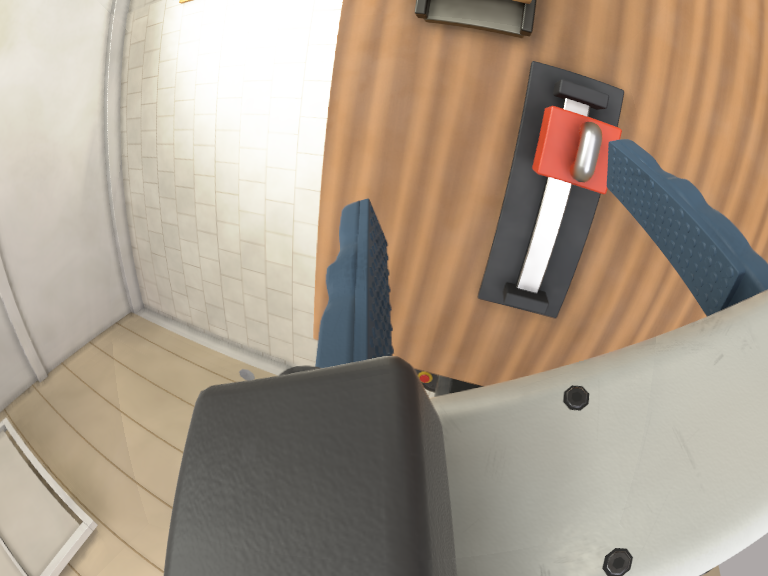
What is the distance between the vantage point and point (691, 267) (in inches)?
2.96

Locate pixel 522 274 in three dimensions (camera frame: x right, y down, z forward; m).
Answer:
(0.133, -0.013, 0.316)

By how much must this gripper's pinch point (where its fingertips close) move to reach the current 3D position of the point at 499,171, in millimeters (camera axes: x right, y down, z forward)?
(108, -81, 164)

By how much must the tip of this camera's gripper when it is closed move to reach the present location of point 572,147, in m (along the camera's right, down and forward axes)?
(0.143, -0.078, 0.086)

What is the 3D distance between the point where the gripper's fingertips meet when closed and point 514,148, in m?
0.217

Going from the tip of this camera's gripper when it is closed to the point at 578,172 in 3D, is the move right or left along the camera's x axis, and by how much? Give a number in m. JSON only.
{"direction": "right", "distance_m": 0.137}

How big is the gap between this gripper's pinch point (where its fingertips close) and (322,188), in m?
0.240

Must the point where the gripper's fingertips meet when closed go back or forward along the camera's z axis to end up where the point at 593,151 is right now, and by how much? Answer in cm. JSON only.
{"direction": "forward", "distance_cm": 6.0}

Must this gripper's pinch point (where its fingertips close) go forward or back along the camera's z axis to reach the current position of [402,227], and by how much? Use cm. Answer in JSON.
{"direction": "forward", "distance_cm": 21.4}

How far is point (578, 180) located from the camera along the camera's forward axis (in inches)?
8.41

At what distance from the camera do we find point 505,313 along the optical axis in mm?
358

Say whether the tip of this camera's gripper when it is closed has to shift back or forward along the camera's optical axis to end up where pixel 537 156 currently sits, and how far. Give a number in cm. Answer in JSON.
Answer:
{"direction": "forward", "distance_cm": 11.0}

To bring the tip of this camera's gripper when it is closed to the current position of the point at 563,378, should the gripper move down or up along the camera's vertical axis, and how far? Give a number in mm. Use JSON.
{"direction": "down", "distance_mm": 41}

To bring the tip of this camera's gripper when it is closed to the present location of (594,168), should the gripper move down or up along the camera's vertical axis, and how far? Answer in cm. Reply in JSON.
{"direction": "up", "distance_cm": 5.6}

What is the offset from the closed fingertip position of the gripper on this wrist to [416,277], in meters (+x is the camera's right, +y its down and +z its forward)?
(0.036, 0.016, 0.235)

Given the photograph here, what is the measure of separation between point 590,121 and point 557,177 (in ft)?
0.172

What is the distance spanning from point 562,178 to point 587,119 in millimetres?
51

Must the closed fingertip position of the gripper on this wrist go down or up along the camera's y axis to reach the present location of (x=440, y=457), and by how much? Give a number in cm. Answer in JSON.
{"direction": "down", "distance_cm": 4.8}

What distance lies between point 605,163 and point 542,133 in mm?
55

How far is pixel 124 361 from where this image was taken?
1399 mm
